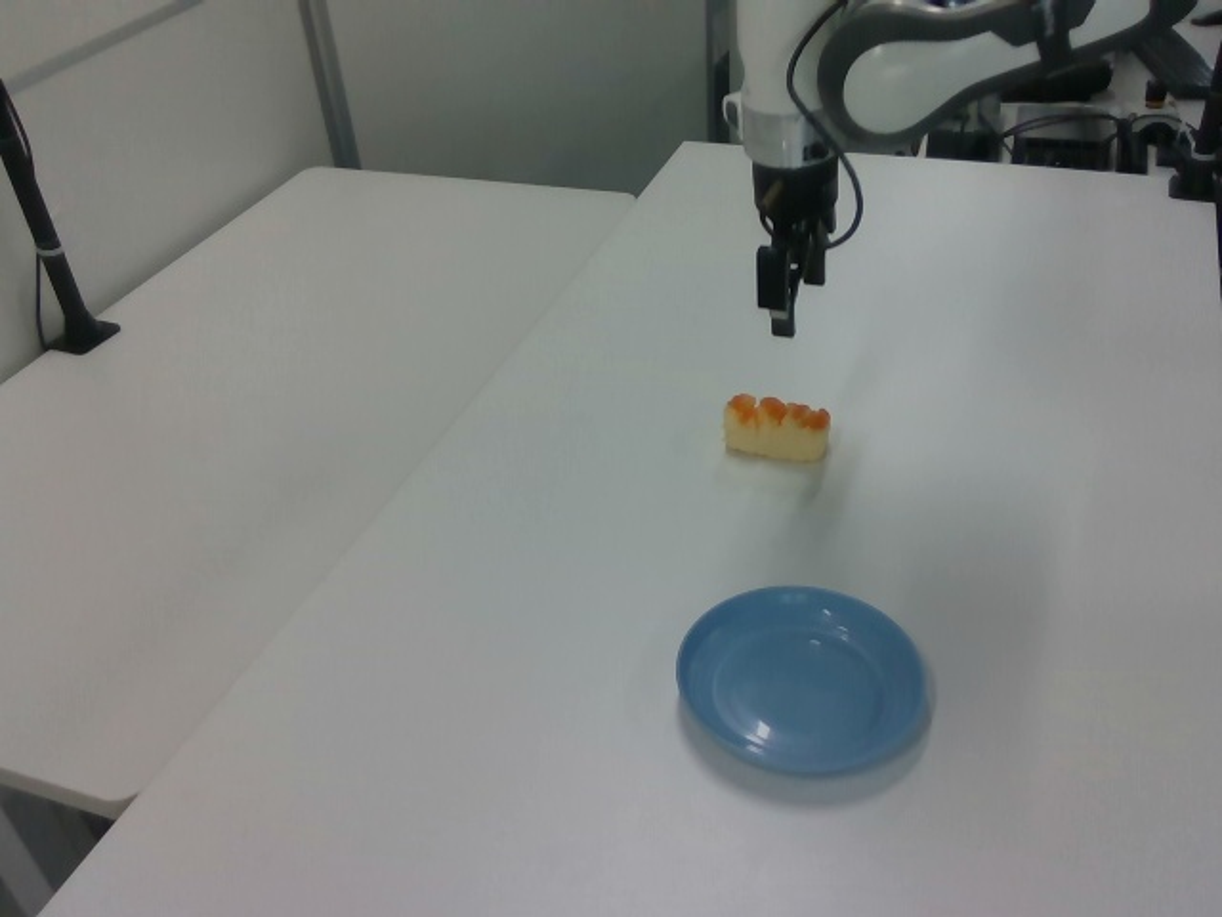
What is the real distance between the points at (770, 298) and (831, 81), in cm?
23.6
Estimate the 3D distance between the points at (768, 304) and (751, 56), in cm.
21.8
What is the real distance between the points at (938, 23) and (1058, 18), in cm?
7.9
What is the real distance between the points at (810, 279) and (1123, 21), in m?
0.411
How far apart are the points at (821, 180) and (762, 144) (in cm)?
6.4
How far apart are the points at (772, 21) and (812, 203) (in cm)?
16.7
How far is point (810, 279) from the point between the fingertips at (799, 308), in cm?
4.4
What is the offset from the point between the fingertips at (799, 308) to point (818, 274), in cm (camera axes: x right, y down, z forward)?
2.2, -3.6, 1.8
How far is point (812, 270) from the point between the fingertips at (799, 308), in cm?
4.7
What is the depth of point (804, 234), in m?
1.055
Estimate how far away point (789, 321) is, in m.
1.084
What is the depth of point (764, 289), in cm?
104.8
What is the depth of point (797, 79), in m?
0.939
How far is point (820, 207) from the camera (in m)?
1.023
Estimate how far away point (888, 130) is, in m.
0.857
